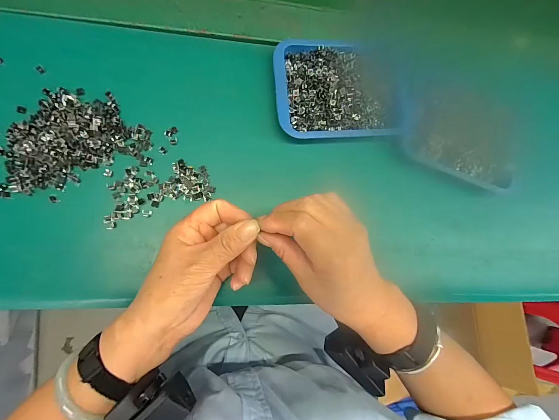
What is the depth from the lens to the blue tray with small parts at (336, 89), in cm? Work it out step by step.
Edges: (274, 94), (396, 94)
Actual size parallel to the image plane ≈ 14.3 cm
Apparent size = 396 − 274 = 122 px
Focal length ≈ 290 px
Distance = focal length × actual size ÷ apparent size = 290 × 14.3 ÷ 122 = 34.0 cm
